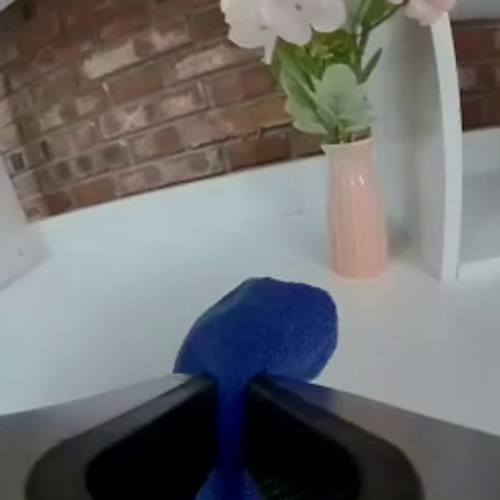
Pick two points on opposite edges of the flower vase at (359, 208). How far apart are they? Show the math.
Real span ≈ 4.8 cm
Opposite edges: (329, 211), (383, 207)
Apparent span = sqrt((383 - 329)^2 + (211 - 207)^2) = 54 px
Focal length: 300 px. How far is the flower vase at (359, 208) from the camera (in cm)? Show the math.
Depth = focal length * real span / apparent span = 300 * 4.8 / 54 = 26.7 cm
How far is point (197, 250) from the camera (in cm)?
43.3
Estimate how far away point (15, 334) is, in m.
0.336
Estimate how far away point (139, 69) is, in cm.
49.6
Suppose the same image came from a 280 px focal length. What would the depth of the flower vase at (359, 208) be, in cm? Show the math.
Depth = focal length * real span / apparent span = 280 * 4.8 / 54 = 24.9 cm
